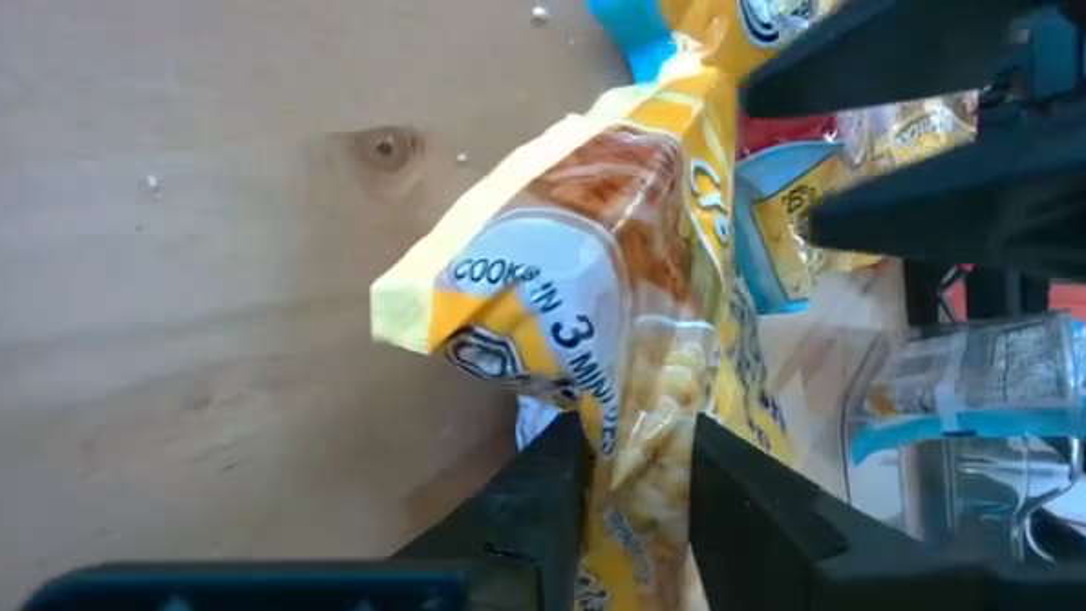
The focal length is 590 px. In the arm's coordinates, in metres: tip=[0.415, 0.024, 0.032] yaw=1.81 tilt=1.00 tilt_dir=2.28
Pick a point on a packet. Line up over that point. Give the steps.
Packet: pixel (567, 289)
Where the gripper would land: (500, 425)
Gap right in the image ≈ -0.037 m (measured parallel to the ground, though from here the point appears right of the landing spot)
Gap up in the image ≈ 0.022 m
Image right, in the arm's axes = (cos(yaw), sin(yaw)) = (cos(1.81), sin(1.81)) = (-0.237, 0.972)
Image up, in the arm's axes = (-sin(yaw), cos(yaw)) = (-0.972, -0.237)
Move = gap right * image right + gap up * image up = -0.037 * (-0.237, 0.972) + 0.022 * (-0.972, -0.237) = (-0.013, -0.041) m
New position = tip + move = (0.415, 0.024) + (-0.013, -0.041) = (0.402, -0.017) m
Distance to move = sqrt((-0.013)^2 + (-0.041)^2) = 0.043 m
Lined up before the move (within 0.02 m)? 0.043 >= 0.02, so no
